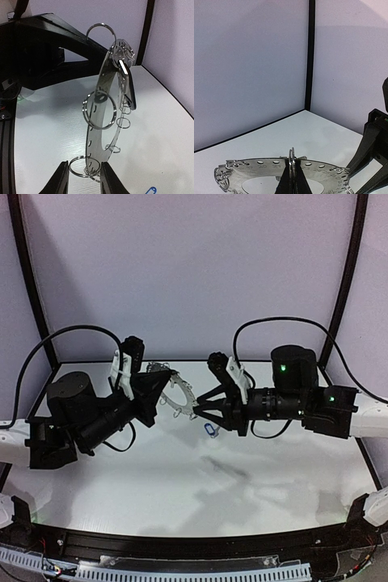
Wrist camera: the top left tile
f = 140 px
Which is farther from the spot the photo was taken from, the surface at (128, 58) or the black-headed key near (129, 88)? surface at (128, 58)
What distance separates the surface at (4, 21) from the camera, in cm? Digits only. 9.3
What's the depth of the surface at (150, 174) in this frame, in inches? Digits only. 13.3
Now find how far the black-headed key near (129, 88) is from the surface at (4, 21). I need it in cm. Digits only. 12.4
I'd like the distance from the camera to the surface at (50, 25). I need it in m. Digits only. 0.096
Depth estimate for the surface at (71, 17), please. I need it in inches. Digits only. 22.0
